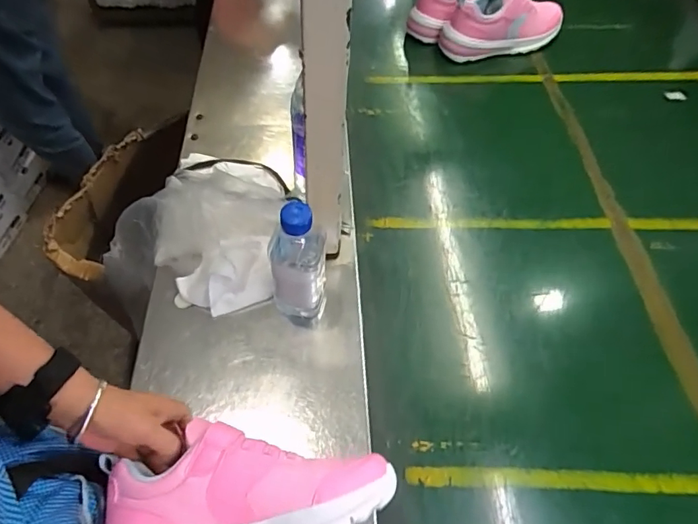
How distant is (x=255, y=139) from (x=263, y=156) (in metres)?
0.03

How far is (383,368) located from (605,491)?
0.829 ft

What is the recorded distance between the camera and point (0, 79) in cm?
109.6

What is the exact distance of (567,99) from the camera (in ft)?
3.09

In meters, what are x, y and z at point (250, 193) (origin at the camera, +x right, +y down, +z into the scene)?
(-0.135, -0.093, 0.651)

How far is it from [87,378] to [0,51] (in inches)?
40.42

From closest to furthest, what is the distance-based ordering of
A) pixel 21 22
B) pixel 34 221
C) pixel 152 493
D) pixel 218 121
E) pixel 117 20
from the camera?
pixel 152 493 → pixel 218 121 → pixel 21 22 → pixel 34 221 → pixel 117 20

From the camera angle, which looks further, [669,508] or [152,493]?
[669,508]

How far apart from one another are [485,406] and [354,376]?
15.4 centimetres

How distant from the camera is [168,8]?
6.822 feet

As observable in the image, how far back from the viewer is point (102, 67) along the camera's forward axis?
2.15 metres

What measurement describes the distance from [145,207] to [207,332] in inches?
9.88

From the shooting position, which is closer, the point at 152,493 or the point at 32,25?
the point at 152,493

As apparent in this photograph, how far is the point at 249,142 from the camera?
802 millimetres

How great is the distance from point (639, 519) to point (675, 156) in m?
0.65

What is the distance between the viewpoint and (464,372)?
23.26 inches

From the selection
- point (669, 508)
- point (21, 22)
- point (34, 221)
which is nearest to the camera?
point (669, 508)

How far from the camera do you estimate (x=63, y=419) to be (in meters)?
0.38

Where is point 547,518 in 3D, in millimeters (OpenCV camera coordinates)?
(194, 253, 505)

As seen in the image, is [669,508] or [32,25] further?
[32,25]

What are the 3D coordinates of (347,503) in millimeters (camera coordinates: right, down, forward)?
(-2, 189, 383)

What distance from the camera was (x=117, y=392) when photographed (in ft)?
1.32

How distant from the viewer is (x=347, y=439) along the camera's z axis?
51.8cm
